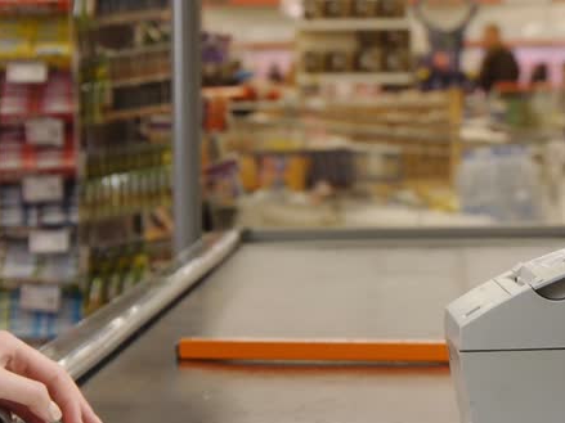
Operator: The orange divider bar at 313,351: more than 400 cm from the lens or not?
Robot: No.
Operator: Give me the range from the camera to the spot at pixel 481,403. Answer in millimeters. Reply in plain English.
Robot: The spot at pixel 481,403 appears at a camera distance of 1495 mm.
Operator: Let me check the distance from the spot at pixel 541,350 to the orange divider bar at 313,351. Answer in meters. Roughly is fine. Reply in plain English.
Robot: As the crow flies, the spot at pixel 541,350 to the orange divider bar at 313,351 is 0.61 m.
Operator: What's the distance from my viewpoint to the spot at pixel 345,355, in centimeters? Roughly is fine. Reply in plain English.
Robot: From where the picture was taken, the spot at pixel 345,355 is about 204 cm away.
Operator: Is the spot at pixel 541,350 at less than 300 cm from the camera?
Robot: Yes.
